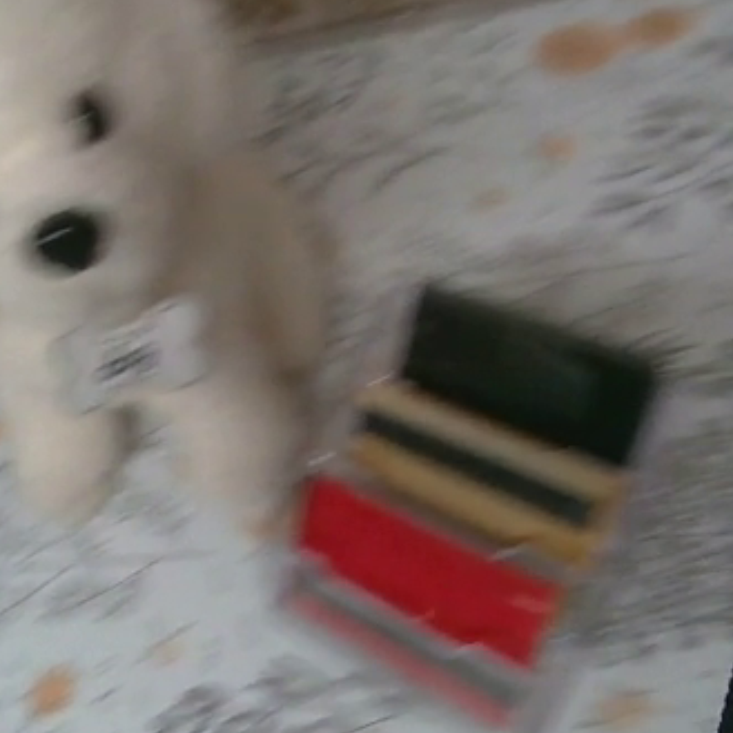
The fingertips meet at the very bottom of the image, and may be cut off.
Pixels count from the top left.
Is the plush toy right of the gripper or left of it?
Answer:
Left.
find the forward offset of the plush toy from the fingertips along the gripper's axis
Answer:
Roughly 6.0 inches.
